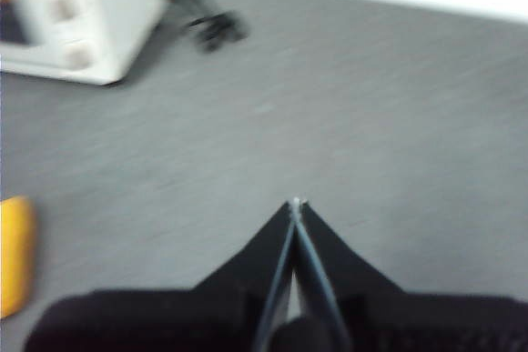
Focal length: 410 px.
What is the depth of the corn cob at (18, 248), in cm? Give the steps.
True size ≈ 12.2 cm
Edges: (18, 196), (18, 311)
Size in pixels = 311 − 196 = 115 px
Distance = focal length × true size / size in pixels = 410 × 12.2 / 115 = 43.5 cm
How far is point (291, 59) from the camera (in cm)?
70.4
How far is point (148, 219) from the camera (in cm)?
48.3
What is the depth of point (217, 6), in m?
0.784
